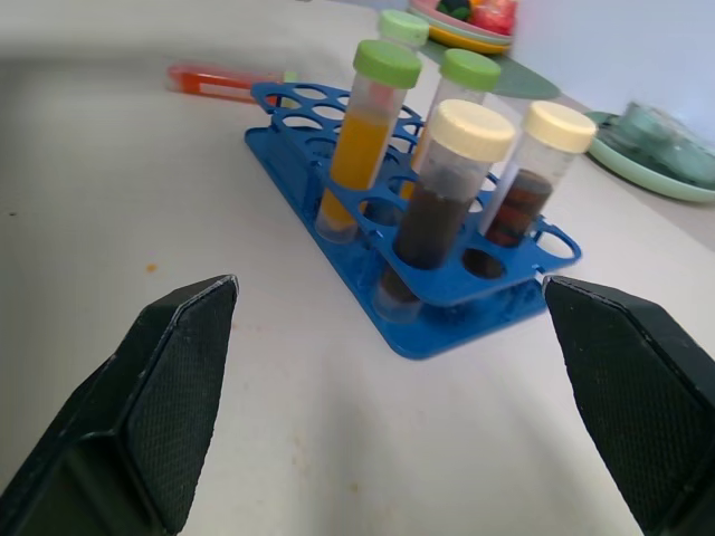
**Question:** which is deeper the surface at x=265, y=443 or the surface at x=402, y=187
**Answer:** surface at x=402, y=187

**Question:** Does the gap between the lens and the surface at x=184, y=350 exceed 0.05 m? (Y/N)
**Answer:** Y

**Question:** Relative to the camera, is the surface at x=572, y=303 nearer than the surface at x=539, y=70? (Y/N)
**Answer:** Y

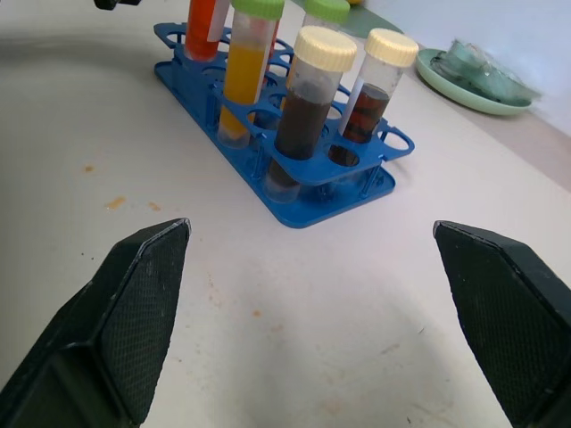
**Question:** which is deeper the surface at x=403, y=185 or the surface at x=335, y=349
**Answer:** surface at x=403, y=185

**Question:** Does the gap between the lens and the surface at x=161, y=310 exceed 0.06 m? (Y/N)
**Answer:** Y

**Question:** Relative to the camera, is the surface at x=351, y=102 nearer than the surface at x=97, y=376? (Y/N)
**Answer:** N

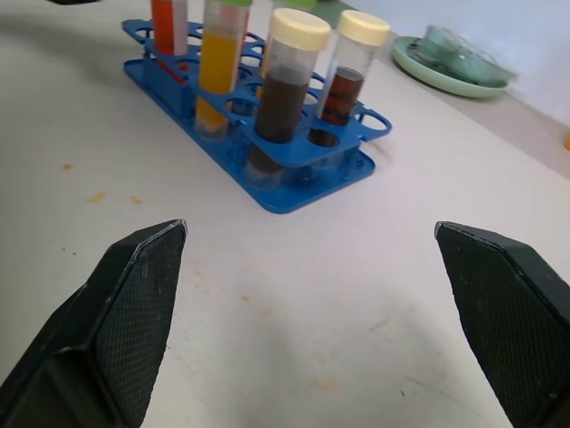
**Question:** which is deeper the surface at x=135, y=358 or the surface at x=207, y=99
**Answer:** surface at x=207, y=99

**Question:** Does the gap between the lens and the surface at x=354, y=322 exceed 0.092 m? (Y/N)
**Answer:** Y

